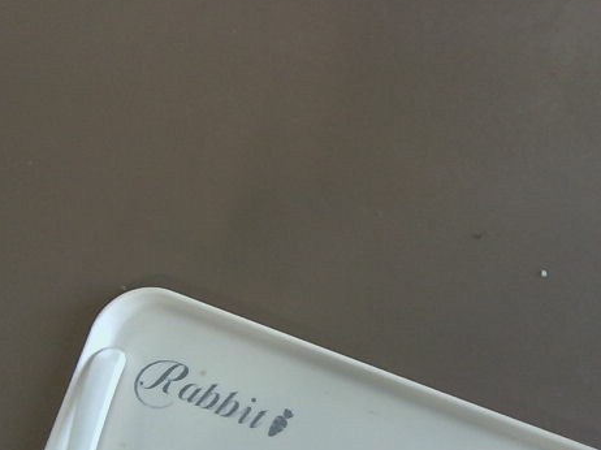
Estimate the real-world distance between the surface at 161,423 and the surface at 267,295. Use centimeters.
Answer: 8.9
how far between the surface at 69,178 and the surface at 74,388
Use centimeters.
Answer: 12.1
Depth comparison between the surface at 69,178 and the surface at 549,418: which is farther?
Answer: surface at 69,178
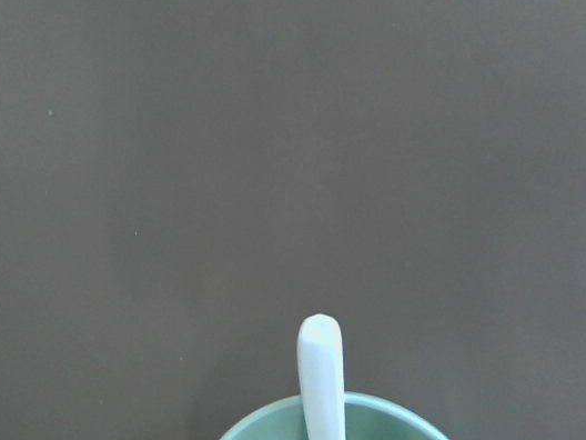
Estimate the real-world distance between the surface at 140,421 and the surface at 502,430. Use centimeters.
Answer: 19.0
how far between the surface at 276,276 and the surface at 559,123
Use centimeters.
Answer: 15.4
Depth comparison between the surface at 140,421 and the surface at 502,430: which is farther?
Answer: surface at 140,421
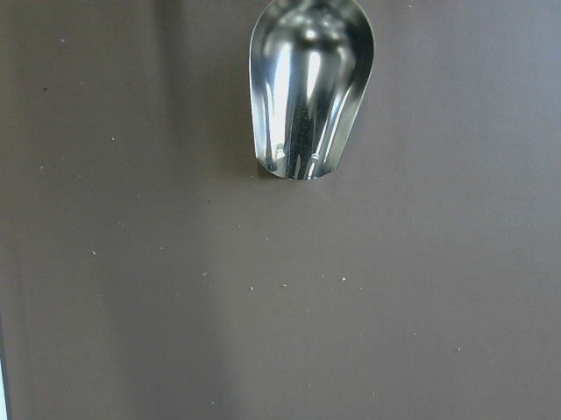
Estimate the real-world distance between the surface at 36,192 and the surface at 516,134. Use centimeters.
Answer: 42.2
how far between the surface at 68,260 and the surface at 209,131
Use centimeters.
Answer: 16.4
